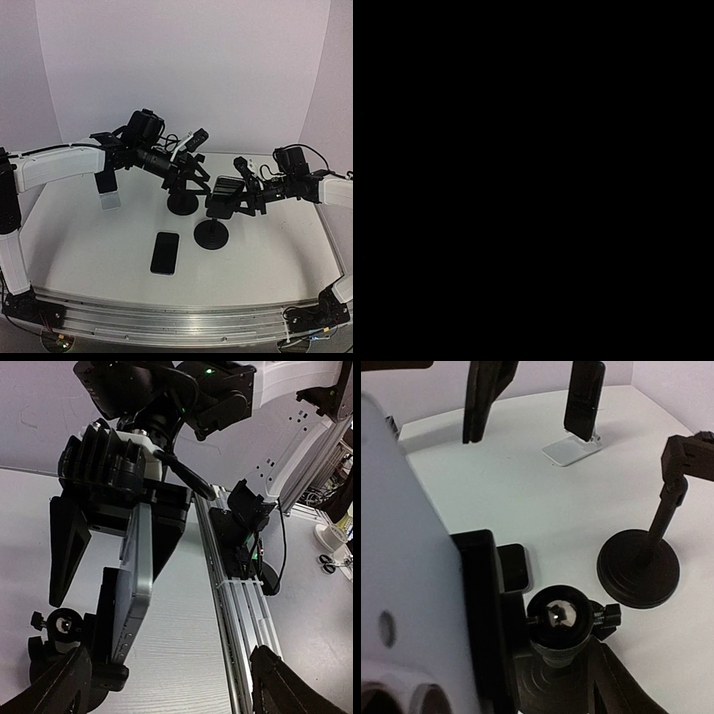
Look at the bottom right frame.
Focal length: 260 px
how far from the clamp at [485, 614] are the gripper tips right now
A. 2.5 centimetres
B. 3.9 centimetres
A
